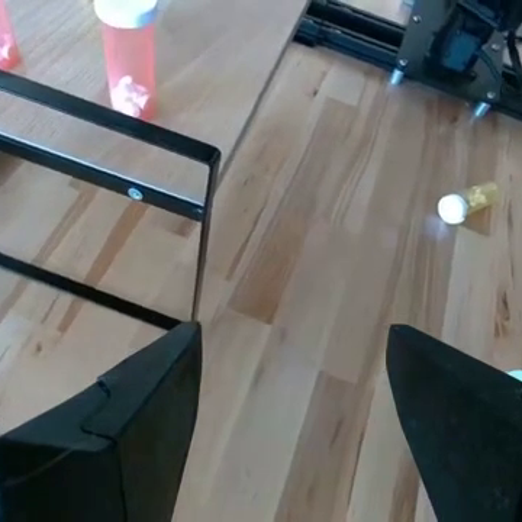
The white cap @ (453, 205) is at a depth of 43.7 centimeters.
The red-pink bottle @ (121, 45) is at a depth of 21.2 centimeters.
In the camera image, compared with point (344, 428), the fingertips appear higher.
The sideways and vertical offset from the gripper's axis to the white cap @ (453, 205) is 16.8 centimeters right and 4.1 centimeters down.
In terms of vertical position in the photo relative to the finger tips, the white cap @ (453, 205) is further up.
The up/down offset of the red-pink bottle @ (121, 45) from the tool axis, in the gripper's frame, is 7.7 centimeters up.
